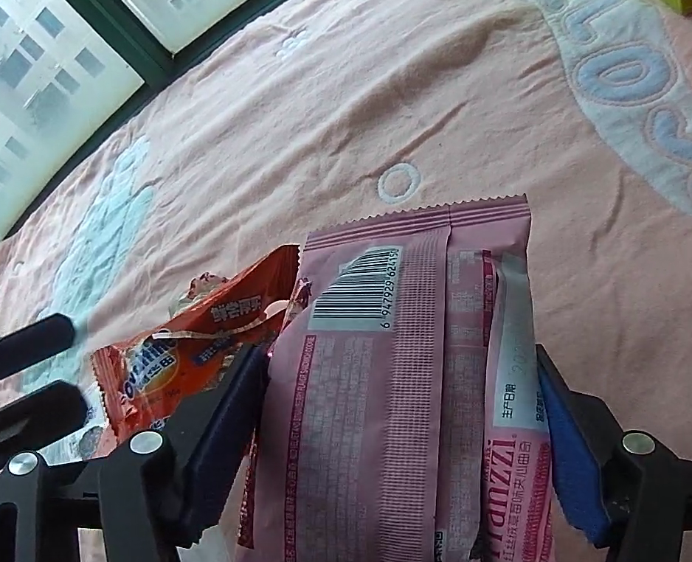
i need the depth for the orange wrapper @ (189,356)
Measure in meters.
0.172 metres.
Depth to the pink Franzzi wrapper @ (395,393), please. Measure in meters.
0.102 metres.
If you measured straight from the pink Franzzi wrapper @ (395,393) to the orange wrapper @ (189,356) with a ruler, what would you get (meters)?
0.102 metres.
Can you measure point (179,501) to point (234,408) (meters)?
0.028 metres.
